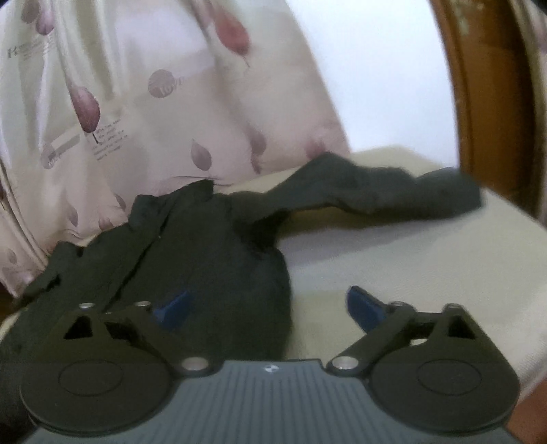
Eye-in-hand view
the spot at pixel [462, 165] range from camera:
63.8 centimetres
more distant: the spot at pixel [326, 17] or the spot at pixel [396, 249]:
the spot at pixel [326, 17]
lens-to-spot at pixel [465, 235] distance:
29.9 centimetres
